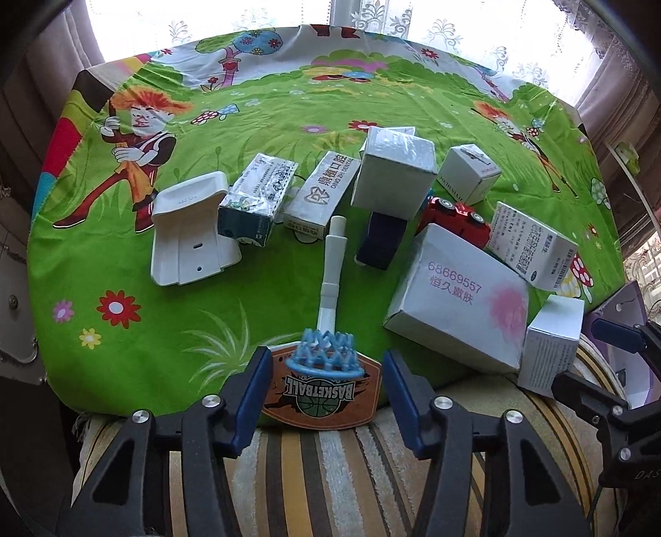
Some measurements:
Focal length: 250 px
Input: How far away does the point at column 507, row 352 sit from the point where this was shot, in inches?
Output: 4.6
Input: Estimate the distance from the camera to the point at column 503, row 346. Use inches.
Output: 4.6
Input: How much more remote from the camera is the point at column 148, row 205 than the point at column 248, row 345, in inches?
Output: 1.5
Input: i need the depth for the point at column 516, row 333
Use inches.
Output: 4.8
